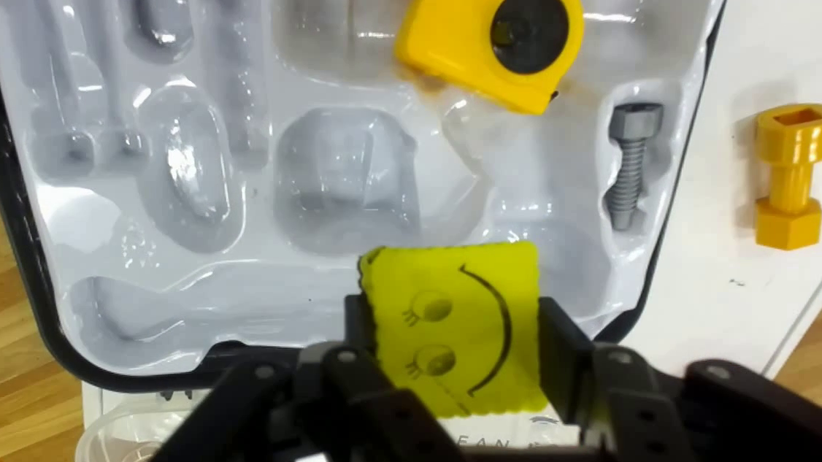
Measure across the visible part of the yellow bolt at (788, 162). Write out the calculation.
True size: about 7.4 cm
Endpoints: (788, 105), (788, 249)
Size in the image = 249 - 105 = 144 px
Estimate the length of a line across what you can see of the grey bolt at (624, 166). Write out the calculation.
True size: about 4.9 cm
Endpoints: (611, 221), (641, 102)
Size in the image = sqrt((641 - 611)^2 + (221 - 102)^2) = 123 px
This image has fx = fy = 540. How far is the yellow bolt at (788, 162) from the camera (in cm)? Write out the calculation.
Depth = focal length * true size / size in the image = 540 * 7.4 / 144 = 27.8 cm
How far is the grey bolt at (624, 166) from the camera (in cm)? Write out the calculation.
Depth = focal length * true size / size in the image = 540 * 4.9 / 123 = 21.5 cm
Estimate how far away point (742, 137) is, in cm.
27.2
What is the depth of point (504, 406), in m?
0.154
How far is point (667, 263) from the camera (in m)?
0.305
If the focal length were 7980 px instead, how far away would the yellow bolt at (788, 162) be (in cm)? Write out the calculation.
Depth = focal length * true size / size in the image = 7980 * 7.4 / 144 = 410.1 cm
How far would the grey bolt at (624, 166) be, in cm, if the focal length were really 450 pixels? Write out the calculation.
Depth = focal length * true size / size in the image = 450 * 4.9 / 123 = 17.9 cm
